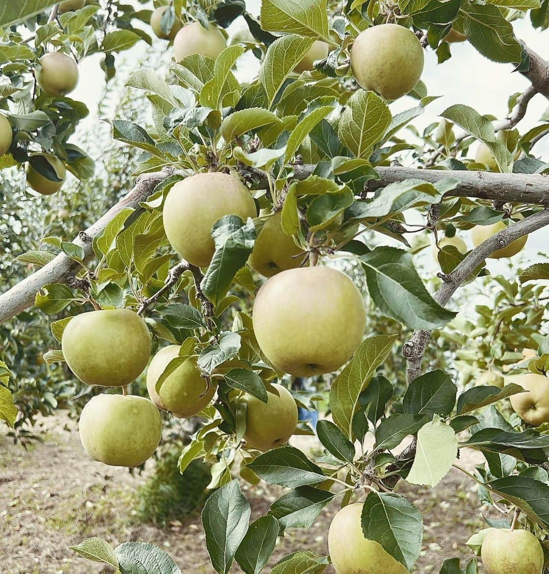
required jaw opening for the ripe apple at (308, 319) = 7.3 cm
